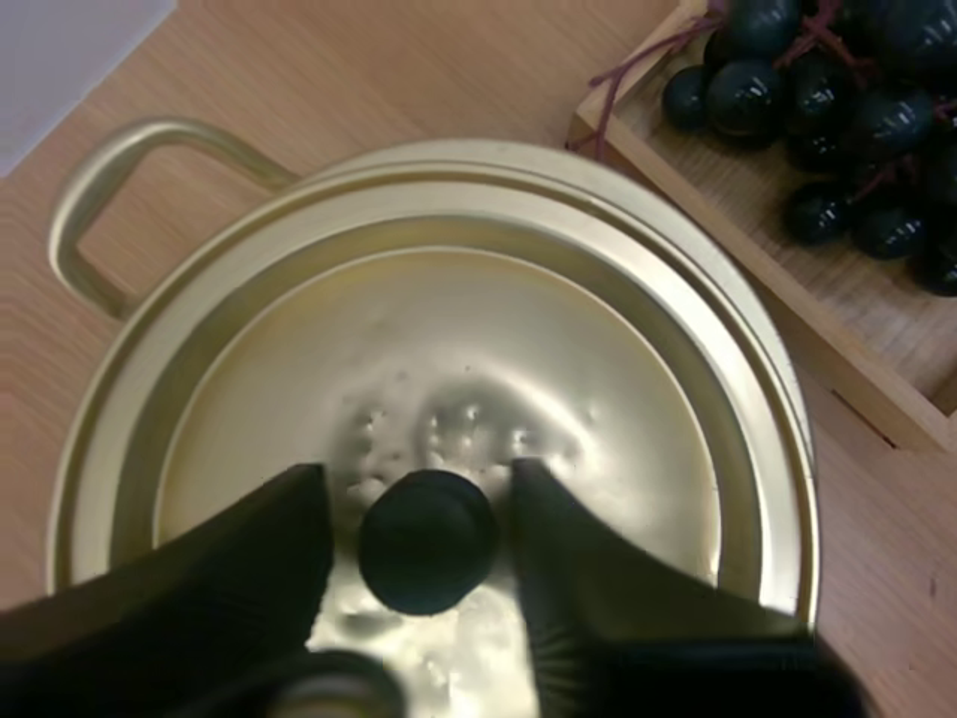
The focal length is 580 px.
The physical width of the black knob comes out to 0.027 meters.
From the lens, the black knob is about 0.106 meters away.
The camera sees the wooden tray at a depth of 0.198 meters.
